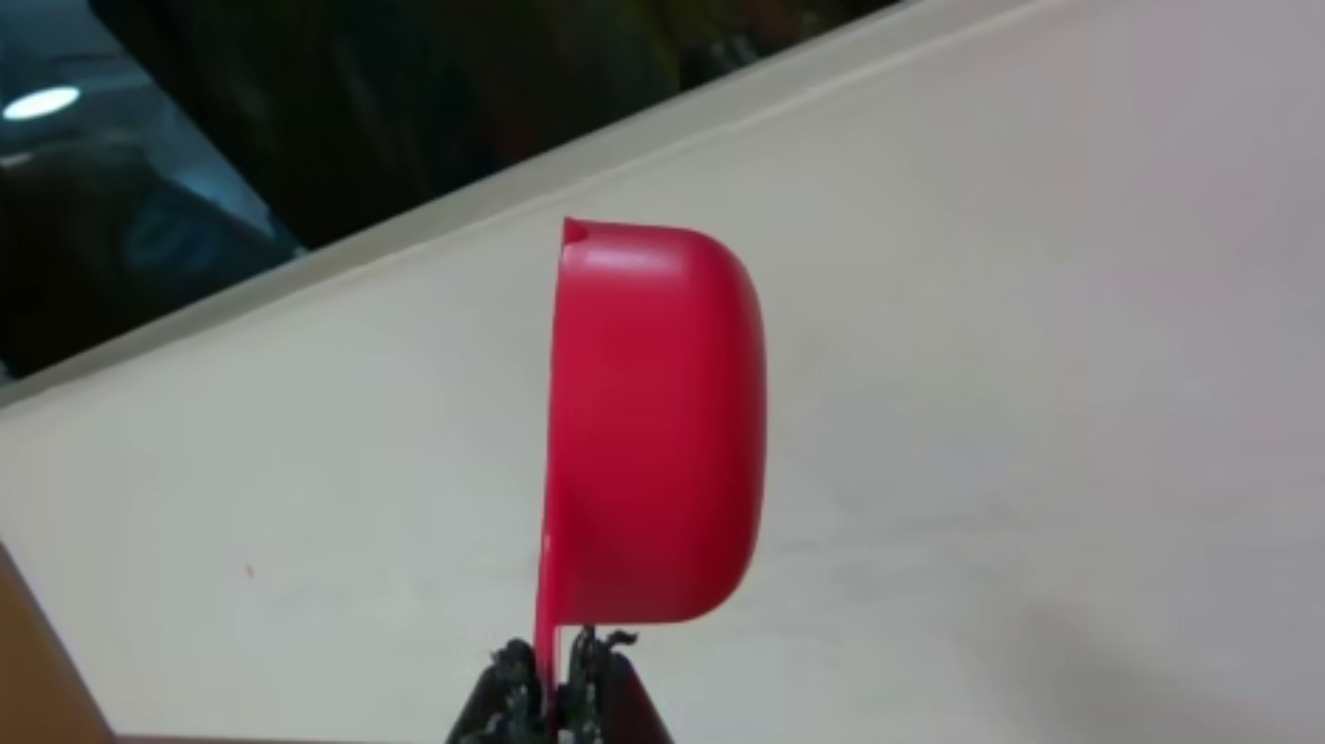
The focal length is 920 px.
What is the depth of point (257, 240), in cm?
80.8
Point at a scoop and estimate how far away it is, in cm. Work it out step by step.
Location: (655, 407)
Edges: (645, 624), (668, 230)
Size in the image = sqrt((668 - 645)^2 + (624 - 230)^2) = 395 px
True size: about 4.4 cm
Depth = focal length * true size / size in the image = 920 * 4.4 / 395 = 10.2 cm
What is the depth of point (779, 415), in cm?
47.0
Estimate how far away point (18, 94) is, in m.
0.838
